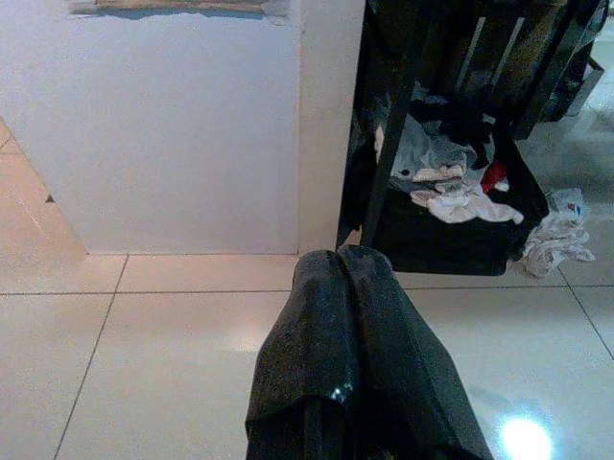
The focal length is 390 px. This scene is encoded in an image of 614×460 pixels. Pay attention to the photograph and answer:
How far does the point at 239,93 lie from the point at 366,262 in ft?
2.072

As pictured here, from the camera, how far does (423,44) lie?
0.528m

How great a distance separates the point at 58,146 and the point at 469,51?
112.0 cm

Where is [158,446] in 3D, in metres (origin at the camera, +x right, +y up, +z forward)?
(-0.265, -0.378, 0.681)

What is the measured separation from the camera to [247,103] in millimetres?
669

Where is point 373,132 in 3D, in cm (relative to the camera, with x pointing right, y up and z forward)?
(13.8, 21.3, 86.2)

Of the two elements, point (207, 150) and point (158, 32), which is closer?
point (158, 32)

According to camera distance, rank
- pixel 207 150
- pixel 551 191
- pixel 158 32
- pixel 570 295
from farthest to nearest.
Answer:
1. pixel 551 191
2. pixel 570 295
3. pixel 207 150
4. pixel 158 32

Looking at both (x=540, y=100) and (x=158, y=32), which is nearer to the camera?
(x=158, y=32)

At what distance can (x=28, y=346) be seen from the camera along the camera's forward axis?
78.4 cm

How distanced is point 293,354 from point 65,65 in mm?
724

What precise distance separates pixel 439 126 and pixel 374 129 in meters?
0.156

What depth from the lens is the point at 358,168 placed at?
0.847m

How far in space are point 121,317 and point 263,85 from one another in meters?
0.563

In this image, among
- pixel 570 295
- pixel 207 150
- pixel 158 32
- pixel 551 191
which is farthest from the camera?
pixel 551 191

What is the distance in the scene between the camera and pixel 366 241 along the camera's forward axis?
0.828 m

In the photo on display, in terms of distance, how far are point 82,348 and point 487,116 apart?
1.060 metres

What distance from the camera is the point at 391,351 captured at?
0.203 ft

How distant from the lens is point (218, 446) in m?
0.681

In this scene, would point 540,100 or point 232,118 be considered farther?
point 540,100

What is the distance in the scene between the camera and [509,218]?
790 millimetres

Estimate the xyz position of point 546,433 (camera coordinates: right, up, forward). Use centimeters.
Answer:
(43.1, -37.4, 71.7)

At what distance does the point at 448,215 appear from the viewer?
0.785 m
